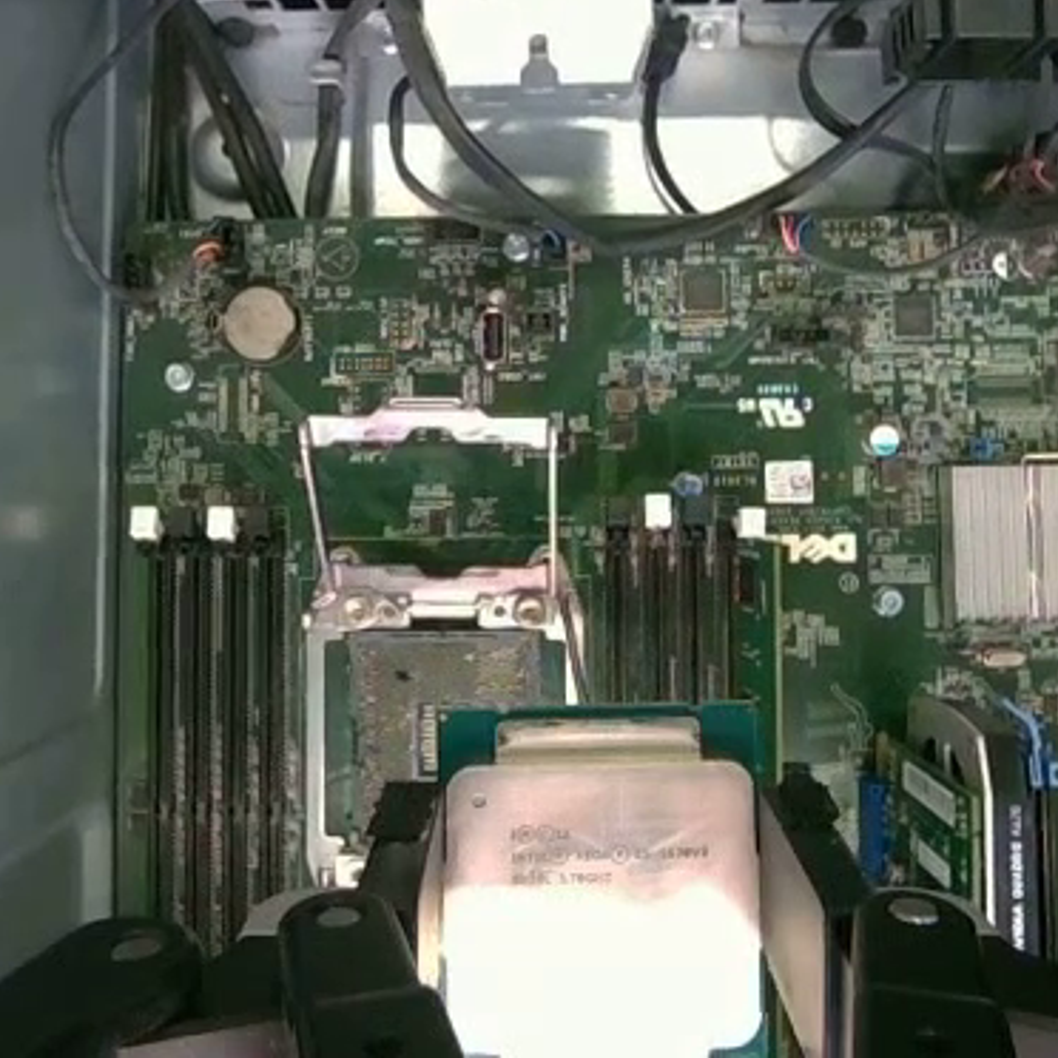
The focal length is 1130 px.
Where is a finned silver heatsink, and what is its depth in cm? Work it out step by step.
Location: (1033, 530)
Edges: (1035, 465), (1035, 621)
Apparent size = 621 - 465 = 156 px
Real size ≈ 4.1 cm
Distance = focal length × real size / apparent size = 1130 × 4.1 / 156 = 29.7 cm
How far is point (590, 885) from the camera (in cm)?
14.4
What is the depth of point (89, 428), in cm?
29.9
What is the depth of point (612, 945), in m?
0.142
